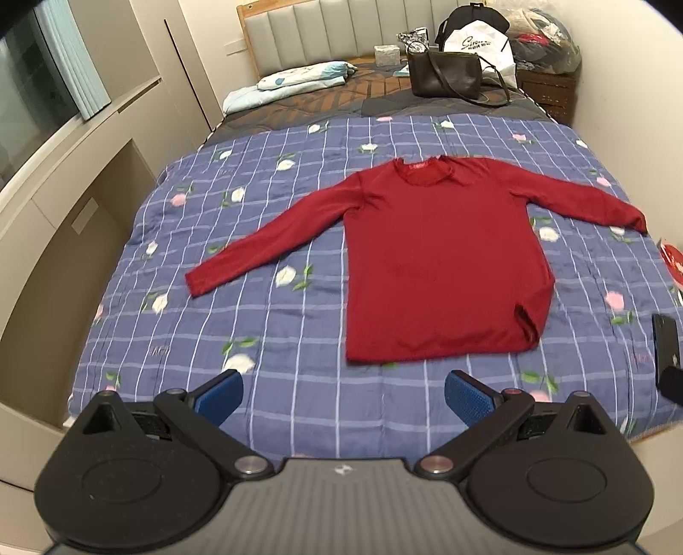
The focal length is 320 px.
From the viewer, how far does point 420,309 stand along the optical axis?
20.47 inches

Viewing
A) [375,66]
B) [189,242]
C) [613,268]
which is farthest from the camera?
[375,66]

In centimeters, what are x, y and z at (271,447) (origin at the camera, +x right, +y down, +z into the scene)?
(-11.2, 23.7, 45.2)

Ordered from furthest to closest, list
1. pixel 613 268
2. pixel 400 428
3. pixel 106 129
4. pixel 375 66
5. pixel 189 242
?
pixel 375 66 > pixel 106 129 > pixel 189 242 > pixel 613 268 > pixel 400 428

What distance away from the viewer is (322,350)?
0.522 metres

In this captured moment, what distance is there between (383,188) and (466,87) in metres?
0.771

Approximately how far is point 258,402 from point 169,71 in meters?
2.057

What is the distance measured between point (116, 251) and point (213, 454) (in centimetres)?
220.2

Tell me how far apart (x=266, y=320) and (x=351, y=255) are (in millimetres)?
206

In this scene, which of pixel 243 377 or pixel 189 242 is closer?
pixel 243 377

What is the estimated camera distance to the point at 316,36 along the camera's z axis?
4.637ft

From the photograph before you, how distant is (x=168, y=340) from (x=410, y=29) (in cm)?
197.0

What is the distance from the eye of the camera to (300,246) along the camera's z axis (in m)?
0.669

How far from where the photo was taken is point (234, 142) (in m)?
1.000

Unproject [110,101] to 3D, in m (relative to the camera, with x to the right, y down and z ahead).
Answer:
(-1.531, -1.285, 1.365)

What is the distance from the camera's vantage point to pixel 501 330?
46.7 centimetres

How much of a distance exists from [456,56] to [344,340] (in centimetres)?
120.5

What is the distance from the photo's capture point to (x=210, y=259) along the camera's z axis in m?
0.696

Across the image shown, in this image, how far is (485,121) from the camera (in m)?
0.852

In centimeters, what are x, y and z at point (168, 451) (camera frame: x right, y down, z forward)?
(-4.0, 3.5, 5.8)

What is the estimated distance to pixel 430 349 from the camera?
0.478m

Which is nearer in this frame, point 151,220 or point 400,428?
point 400,428

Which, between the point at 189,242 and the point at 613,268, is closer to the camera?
the point at 613,268
